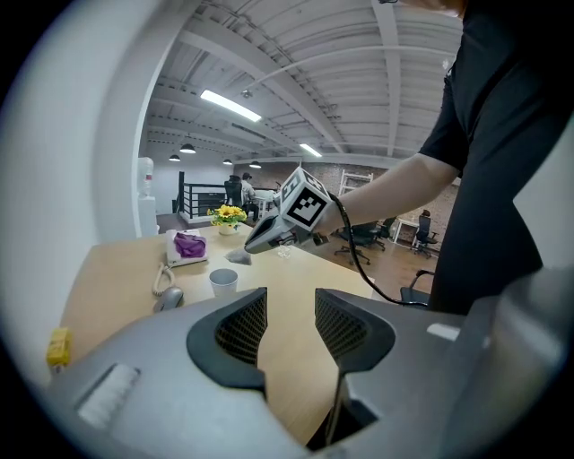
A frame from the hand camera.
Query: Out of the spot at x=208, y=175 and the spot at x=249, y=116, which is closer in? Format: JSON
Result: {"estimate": "spot at x=249, y=116"}
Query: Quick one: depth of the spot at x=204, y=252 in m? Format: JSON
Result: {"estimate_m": 0.50}
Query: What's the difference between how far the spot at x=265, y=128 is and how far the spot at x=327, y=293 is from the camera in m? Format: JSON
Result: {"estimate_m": 3.51}
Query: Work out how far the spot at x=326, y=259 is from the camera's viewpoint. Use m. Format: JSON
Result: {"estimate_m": 2.34}
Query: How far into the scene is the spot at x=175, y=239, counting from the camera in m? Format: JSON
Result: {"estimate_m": 0.44}
